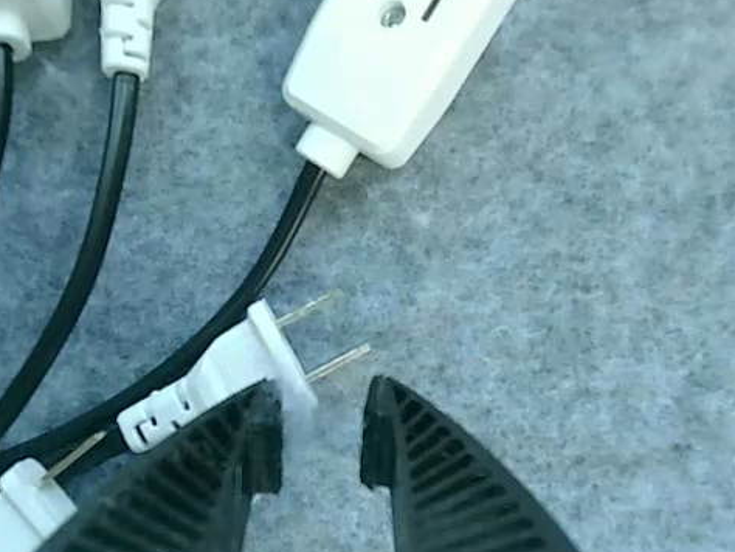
[request] From where this photo was taken, how far away is the point at 225,331?
A) 10.3 inches
B) 5.6 inches
[reply] B
[request] what is distance of the point at 33,320 to the camera
A) 3.0 inches
B) 1.6 inches
C) 10.6 inches
D) 5.7 inches
[reply] D
[request] How far apart, point to point, are the point at 483,407 and the point at 162,292?
A) 2.8 inches
B) 4.5 inches
[reply] A
[request] How much distance separates the camera from the point at 135,476?
A) 3.8 inches
B) 5.7 inches
[reply] A
